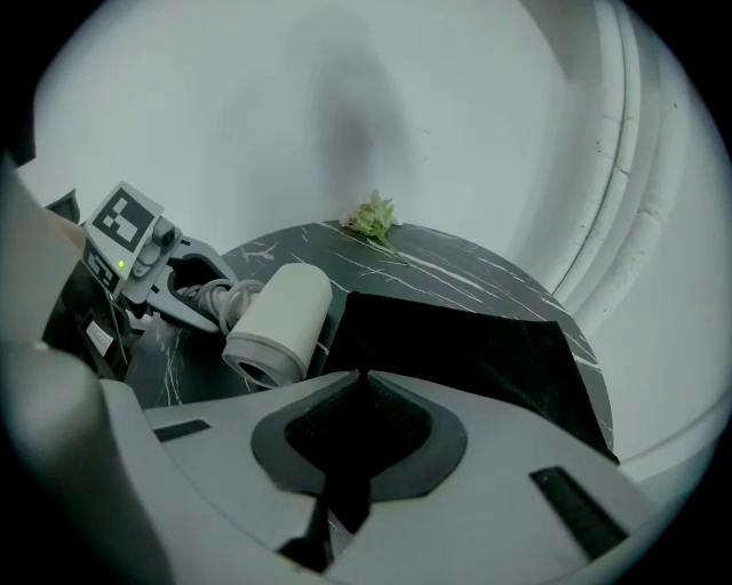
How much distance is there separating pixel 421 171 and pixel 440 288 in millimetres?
396

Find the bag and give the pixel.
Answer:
[458,343]

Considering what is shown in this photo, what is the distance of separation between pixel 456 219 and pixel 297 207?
0.534 m

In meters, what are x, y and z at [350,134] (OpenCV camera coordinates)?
(-0.043, -0.422, 0.368)

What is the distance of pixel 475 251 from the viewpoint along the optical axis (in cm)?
41.1

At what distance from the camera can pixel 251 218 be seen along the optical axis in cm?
45.5

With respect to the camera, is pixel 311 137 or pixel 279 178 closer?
pixel 311 137

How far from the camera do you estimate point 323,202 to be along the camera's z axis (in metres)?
0.475

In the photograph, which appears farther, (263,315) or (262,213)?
(262,213)

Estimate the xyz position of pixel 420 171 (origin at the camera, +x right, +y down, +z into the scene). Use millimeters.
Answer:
(162, -359, 447)

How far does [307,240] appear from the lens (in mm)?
395

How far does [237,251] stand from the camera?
342 millimetres

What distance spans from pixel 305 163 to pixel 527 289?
0.635 m

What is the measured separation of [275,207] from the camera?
0.453 metres

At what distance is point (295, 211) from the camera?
475mm

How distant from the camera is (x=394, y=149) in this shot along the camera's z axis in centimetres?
40.3

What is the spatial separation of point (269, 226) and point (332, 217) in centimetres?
20.2

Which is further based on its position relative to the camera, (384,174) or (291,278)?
(384,174)
